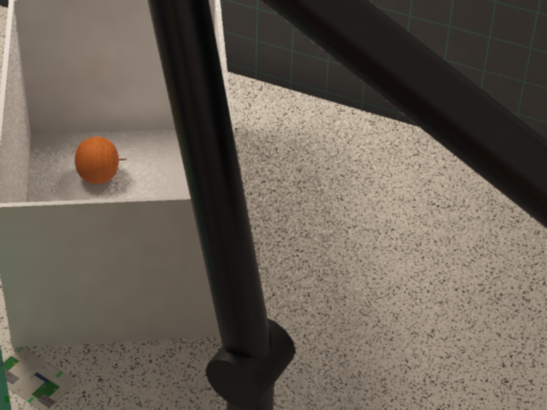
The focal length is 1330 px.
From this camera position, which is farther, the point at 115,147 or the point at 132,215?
the point at 115,147

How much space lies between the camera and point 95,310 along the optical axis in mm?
1495

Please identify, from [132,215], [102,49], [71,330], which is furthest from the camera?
[102,49]

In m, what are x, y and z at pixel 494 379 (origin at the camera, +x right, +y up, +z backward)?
(0.250, -0.198, -1.508)

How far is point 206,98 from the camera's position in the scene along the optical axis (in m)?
1.07

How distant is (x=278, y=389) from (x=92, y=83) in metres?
0.51

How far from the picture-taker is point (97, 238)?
1.42 m

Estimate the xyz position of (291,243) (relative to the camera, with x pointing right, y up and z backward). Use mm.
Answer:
(23, -47, -1660)

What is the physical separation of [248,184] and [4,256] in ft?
1.35

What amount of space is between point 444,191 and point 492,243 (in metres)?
0.11

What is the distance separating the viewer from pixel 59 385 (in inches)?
58.44

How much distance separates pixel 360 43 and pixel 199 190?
10.36 inches

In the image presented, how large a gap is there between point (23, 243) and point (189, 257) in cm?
17.8

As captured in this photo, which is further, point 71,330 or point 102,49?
point 102,49

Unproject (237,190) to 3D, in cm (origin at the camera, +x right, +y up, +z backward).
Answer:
(-3.1, 1.3, -113.5)

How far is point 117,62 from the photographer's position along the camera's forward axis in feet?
5.66

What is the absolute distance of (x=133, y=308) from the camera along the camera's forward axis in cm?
149.9

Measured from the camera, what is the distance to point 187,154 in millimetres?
1106

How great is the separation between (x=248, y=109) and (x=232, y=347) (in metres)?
0.67

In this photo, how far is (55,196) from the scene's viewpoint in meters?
1.71

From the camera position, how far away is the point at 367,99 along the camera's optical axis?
73.96 inches

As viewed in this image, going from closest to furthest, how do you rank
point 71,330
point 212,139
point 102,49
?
point 212,139 → point 71,330 → point 102,49

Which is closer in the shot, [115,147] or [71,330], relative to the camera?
[71,330]
